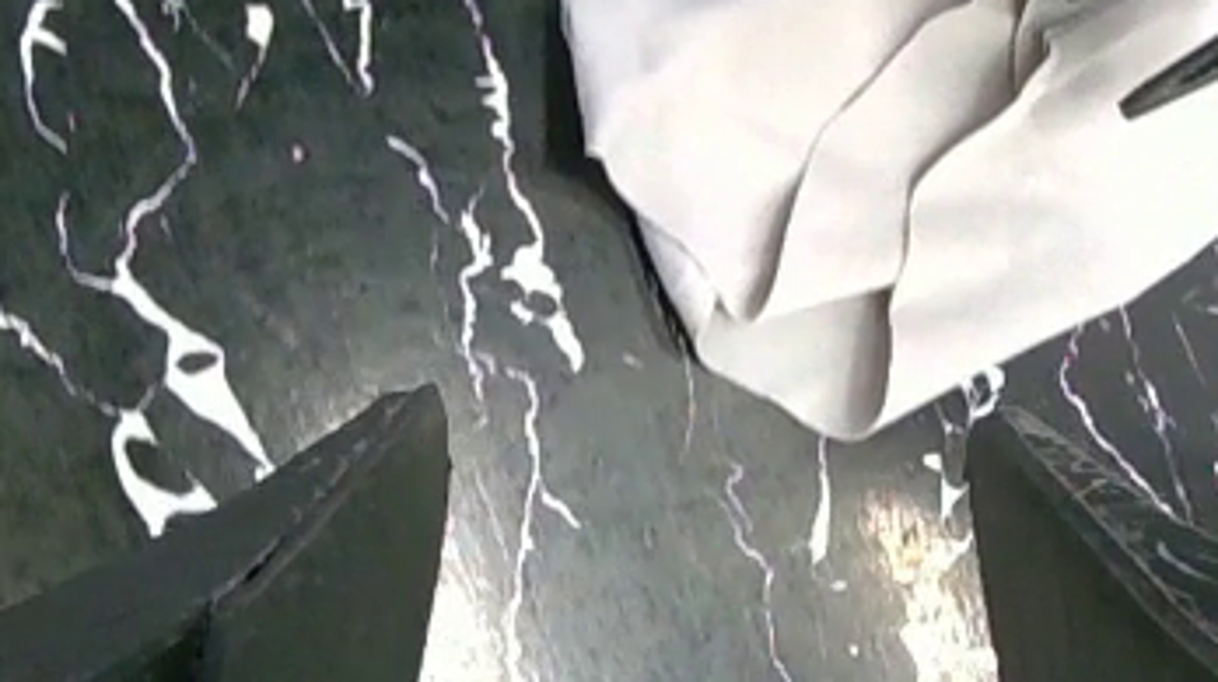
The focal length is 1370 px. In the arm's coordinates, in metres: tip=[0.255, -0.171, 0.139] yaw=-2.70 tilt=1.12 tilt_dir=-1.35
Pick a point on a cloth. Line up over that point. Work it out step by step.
Cloth: pixel (887, 173)
Going straight down, the gripper lands at: (433, 475)
Gap right in the picture: about 0.098 m
Gap up in the picture: about 0.072 m
Picture right, in the arm's axes = (cos(yaw), sin(yaw)) = (cos(-2.70), sin(-2.70)) = (-0.904, -0.427)
Picture up, in the arm's axes = (-sin(yaw), cos(yaw)) = (0.427, -0.904)
Move = gap right * picture right + gap up * picture up = 0.098 * (-0.904, -0.427) + 0.072 * (0.427, -0.904) = (-0.058, -0.107) m
Goal = tip + move = (0.255, -0.171) + (-0.058, -0.107) = (0.197, -0.278) m
Length of the move = sqrt((-0.058)^2 + (-0.107)^2) = 0.122 m
Lined up already (within 0.02 m)? 0.122 >= 0.02, so no
